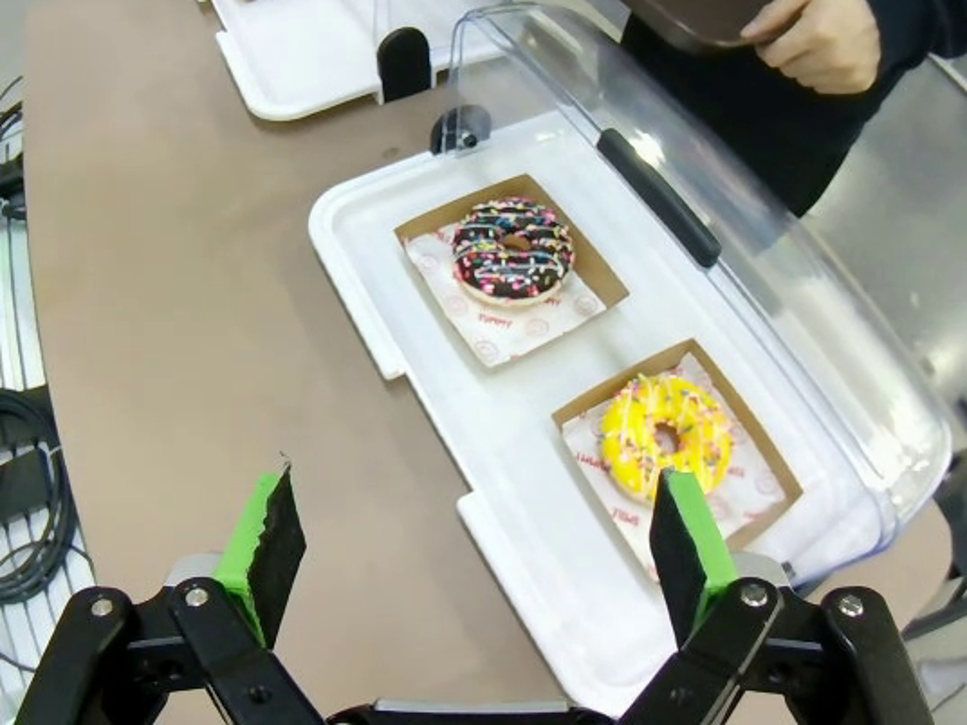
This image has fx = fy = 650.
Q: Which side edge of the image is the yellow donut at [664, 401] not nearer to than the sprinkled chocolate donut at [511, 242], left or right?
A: Left
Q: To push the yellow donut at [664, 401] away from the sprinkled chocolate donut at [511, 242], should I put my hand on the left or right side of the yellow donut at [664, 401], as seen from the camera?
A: Left
